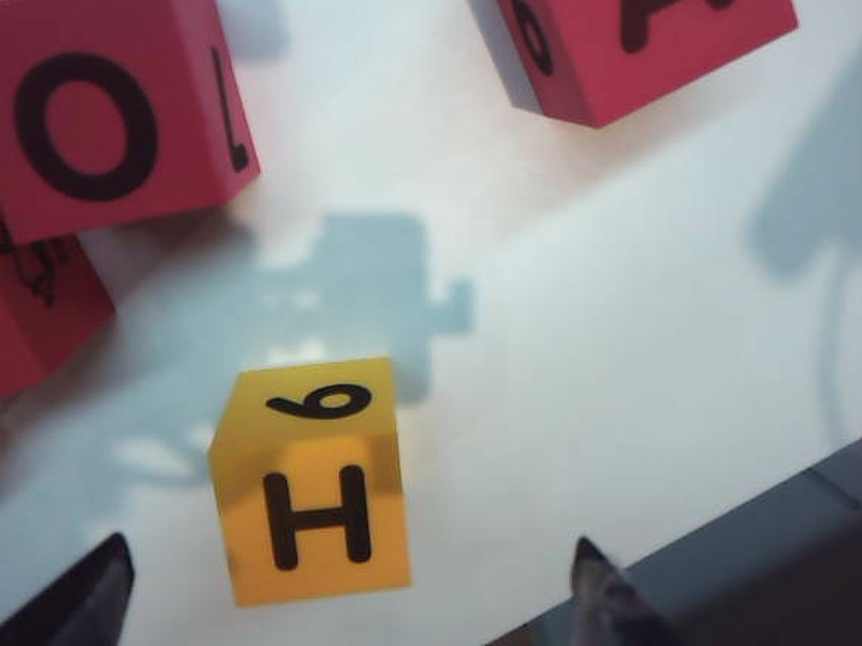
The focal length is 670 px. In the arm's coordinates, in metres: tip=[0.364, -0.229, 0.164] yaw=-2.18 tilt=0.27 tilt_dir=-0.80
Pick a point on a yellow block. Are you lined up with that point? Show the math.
Yellow block: pixel (305, 445)
Going straight down, the gripper lands at: (367, 315)
Error right in the image ≈ -0.015 m
Error up in the image ≈ -0.021 m
Image right, in the arm's axes = (cos(yaw), sin(yaw)) = (cos(-2.18), sin(-2.18)) = (-0.572, -0.820)
Image up, in the arm's axes = (-sin(yaw), cos(yaw)) = (0.820, -0.572)
Move = error right × image right + error up × image up = -0.015 × (-0.572, -0.820) + (-0.021) × (0.820, -0.572) = (-0.009, 0.024) m
Target = tip + move = (0.364, -0.229) + (-0.009, 0.024) = (0.355, -0.205) m
Length of the move = √((-0.009)² + 0.024²) = 0.026 m
Lined up (within 0.02 m)? 0.026 ≥ 0.02, so no
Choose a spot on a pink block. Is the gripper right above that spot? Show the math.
Pink block: pixel (12, 309)
Going straight down, the gripper lands at: (367, 315)
Error right in the image ≈ -0.082 m
Error up in the image ≈ 0.015 m
Image right, in the arm's axes = (cos(yaw), sin(yaw)) = (cos(-2.18), sin(-2.18)) = (-0.572, -0.820)
Image up, in the arm's axes = (-sin(yaw), cos(yaw)) = (0.820, -0.572)
Move = error right × image right + error up × image up = -0.082 × (-0.572, -0.820) + 0.015 × (0.820, -0.572) = (0.059, 0.059) m
Target = tip + move = (0.364, -0.229) + (0.059, 0.059) = (0.423, -0.170) m
Length of the move = √(0.059² + 0.059²) = 0.083 m
Lined up (within 0.02 m)? 0.083 ≥ 0.02, so no
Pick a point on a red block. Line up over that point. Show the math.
Red block: pixel (95, 85)
Going straight down, the gripper lands at: (367, 315)
Error right in the image ≈ -0.057 m
Error up in the image ≈ 0.066 m
Image right, in the arm's axes = (cos(yaw), sin(yaw)) = (cos(-2.18), sin(-2.18)) = (-0.572, -0.820)
Image up, in the arm's axes = (-sin(yaw), cos(yaw)) = (0.820, -0.572)
Move = error right × image right + error up × image up = -0.057 × (-0.572, -0.820) + 0.066 × (0.820, -0.572) = (0.087, 0.009) m
Target = tip + move = (0.364, -0.229) + (0.087, 0.009) = (0.451, -0.220) m
Length of the move = √(0.087² + 0.009²) = 0.087 m
Lined up already (within 0.02 m)? 0.087 ≥ 0.02, so no
